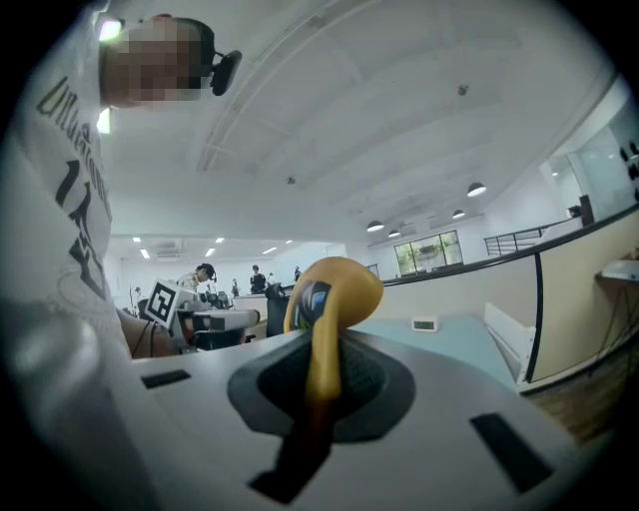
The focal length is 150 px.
From where this photo was taken, how far away is point [463, 253]? Tell me briefly. -> 16.4 feet or so.
What distance separates point [345, 208] from the camera? Tell me briefly. -> Somewhere near 17.9 feet.
Find the difference in distance from the camera, point [358, 203] versus point [427, 330]. Tell me briefly. -> I'd say 15.2 feet.
How do point [277, 116] and point [449, 198] compare, which is closer to the camera? Tell me briefly. -> I'd say point [277, 116].
Tell me the distance from the viewpoint to point [201, 255]. Tell me briefly. -> The depth is 16.0 feet.
